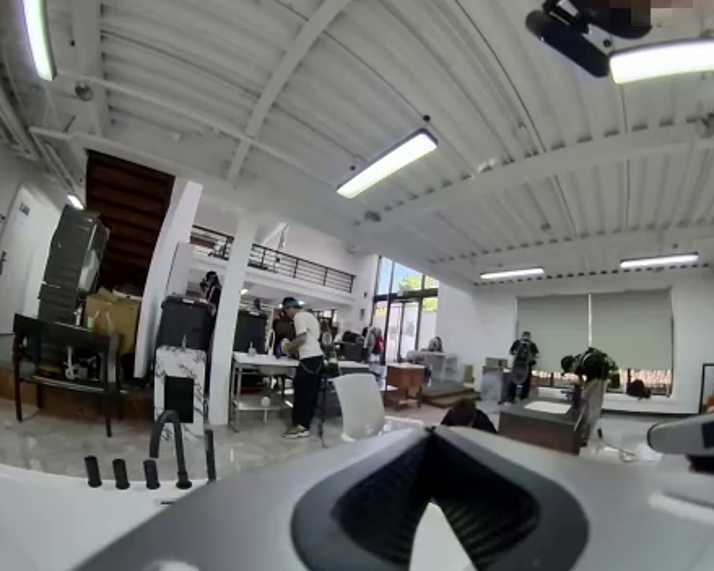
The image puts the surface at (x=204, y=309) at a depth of 9 ft.
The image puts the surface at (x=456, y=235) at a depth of 12 ft.
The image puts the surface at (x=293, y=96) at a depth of 6 ft.
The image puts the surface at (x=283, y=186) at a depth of 10 ft.
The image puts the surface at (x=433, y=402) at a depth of 13 ft.
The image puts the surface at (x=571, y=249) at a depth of 9 ft.
